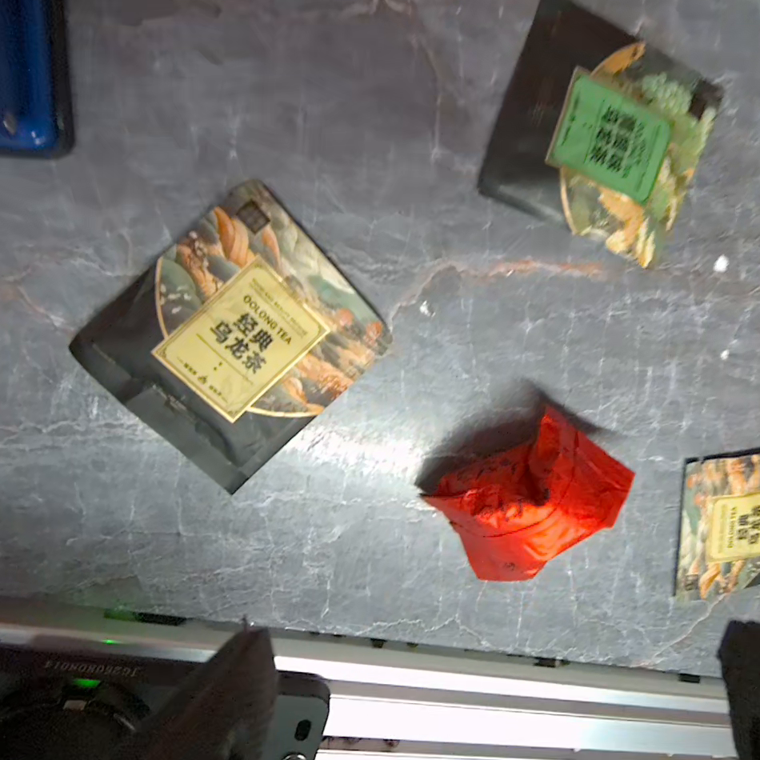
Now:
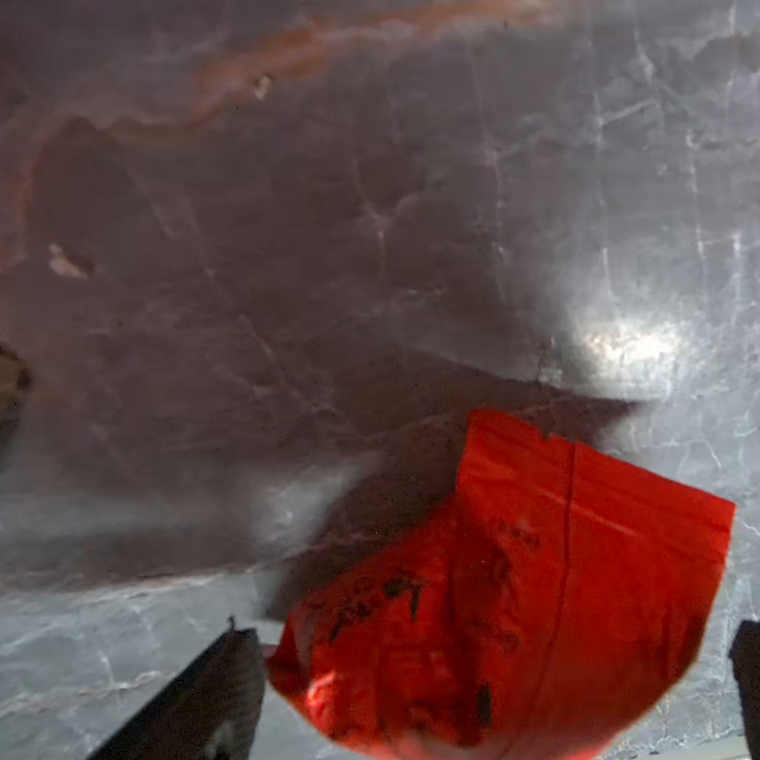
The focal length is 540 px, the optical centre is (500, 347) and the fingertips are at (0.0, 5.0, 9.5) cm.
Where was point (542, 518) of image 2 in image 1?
[569, 446]
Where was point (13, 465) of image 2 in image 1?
[367, 377]
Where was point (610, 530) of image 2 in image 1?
[589, 465]
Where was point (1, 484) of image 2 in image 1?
[359, 383]
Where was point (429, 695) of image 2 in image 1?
[521, 495]
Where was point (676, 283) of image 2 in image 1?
[624, 381]
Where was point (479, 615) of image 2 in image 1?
[542, 473]
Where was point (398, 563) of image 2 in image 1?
[504, 457]
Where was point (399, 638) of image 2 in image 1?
[507, 479]
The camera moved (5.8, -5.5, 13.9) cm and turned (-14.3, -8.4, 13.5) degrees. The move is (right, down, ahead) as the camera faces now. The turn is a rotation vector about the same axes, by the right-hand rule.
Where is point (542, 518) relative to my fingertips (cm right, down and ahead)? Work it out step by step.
Same point in image 1: (569, 446)
Lens distortion: small
Without the rotation = (569, 446) rotated by (14.3, 8.4, -13.5) degrees = (656, 283)
Disparity in y = 283 − 518 = -235 px
Pixels from centre = 283 − 347 = -64 px
Depth = (focal length × move down − pixels from centre × move ahead) / disparity = (540 × (-5.5) − (-64) × 13.9) / (-235) = (-2970 − (-889.6)) / (-235) = -2080.4 / (-235) = 8.9 cm
Right of the camera ≈ 0.7 cm
Down from the camera ≈ 2.6 cm
Offset = (right, down, depth) − fingertips = (0.7, 2.6, 8.9) − (0.0, 5.0, 9.5) = (0.7, -2.4, -0.6) cm
Would the fingertips close on that exact spot? no
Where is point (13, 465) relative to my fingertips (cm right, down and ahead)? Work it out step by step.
Same point in image 1: (367, 377)
Lens distortion: small
Without the rotation = (367, 377) rotated by (14.3, 8.4, -13.5) degrees = (442, 264)
Disparity in x = 442 − 13 = 429 px
Pixels from centre = 442 − 500 = -58 px
Depth = (focal length × move right − pixels from centre × move ahead) / disparity = (540 × 5.8 − (-58) × 13.9) / 429 = (3132 − (-806.2)) / 429 = 3938.2 / 429 = 9.2 cm
Right of the camera = (x − centre x) × depth / focal length = (13 − 500) × 9.2 / 540 = -8.3 cm
Down from the camera = (y − centre y) × depth / focal length = (465 − 347) × 9.2 / 540 = 2.0 cm
Offset = (right, down, depth) − fingertips = (-8.3, 2.0, 9.2) − (0.0, 5.0, 9.5) = (-8.3, -3.0, -0.3) cm
Would the fingertips close on that exact spot? no
